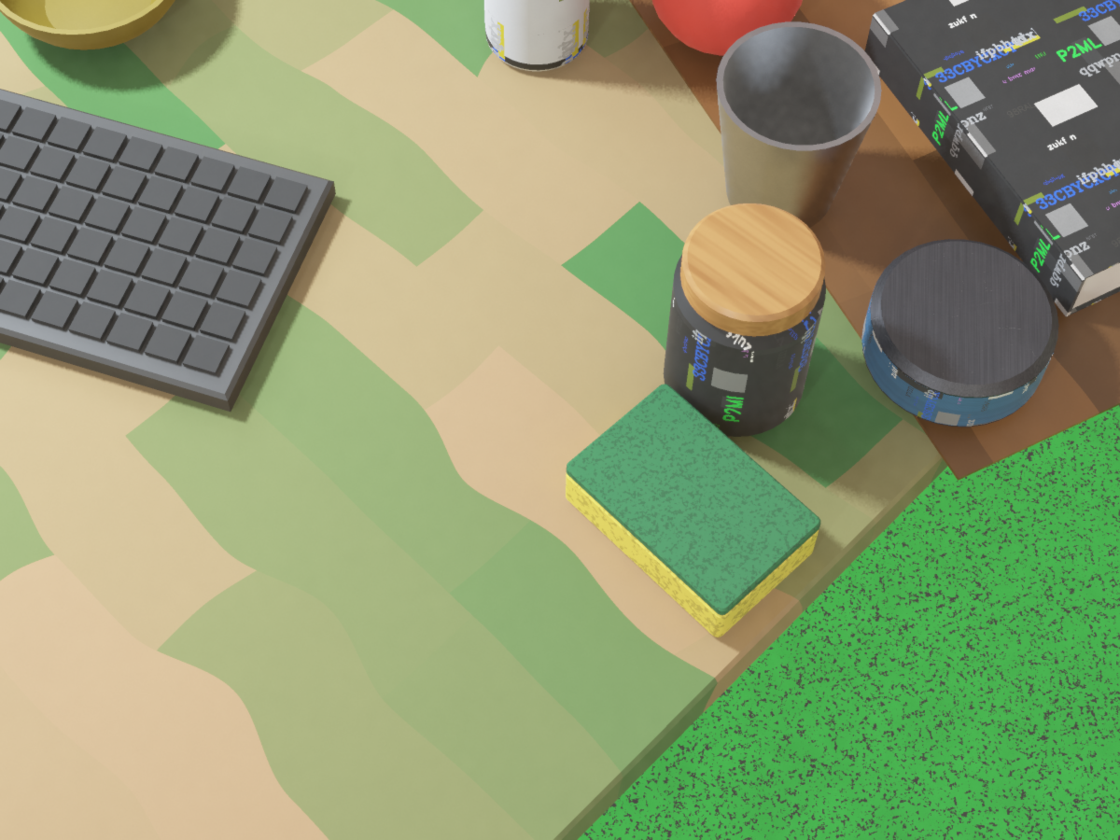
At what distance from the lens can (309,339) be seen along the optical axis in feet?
2.904

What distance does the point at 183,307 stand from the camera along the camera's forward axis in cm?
87.3

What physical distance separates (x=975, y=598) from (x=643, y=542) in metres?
1.045

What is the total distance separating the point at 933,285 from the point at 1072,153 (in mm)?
108

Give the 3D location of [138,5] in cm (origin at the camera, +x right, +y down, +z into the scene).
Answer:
(-21.9, -21.5, 98.0)

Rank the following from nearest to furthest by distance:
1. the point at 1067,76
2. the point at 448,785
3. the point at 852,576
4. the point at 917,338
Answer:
the point at 448,785
the point at 917,338
the point at 1067,76
the point at 852,576

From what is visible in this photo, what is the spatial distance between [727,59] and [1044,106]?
6.54 inches

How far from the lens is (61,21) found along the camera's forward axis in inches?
38.34

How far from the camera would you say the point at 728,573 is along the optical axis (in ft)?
2.605

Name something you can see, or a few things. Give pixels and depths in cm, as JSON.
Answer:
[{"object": "cup", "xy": [797, 107], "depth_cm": 91.4}, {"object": "jar", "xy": [745, 316], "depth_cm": 77.5}]

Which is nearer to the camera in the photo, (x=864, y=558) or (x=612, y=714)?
(x=612, y=714)

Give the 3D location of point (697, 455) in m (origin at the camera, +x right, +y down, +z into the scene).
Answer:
(0.060, 0.015, 0.822)

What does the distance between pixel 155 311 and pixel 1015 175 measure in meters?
0.408

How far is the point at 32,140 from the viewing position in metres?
0.924

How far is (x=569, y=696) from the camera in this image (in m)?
0.799

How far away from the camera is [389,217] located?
92.0 centimetres

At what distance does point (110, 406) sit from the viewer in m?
0.866
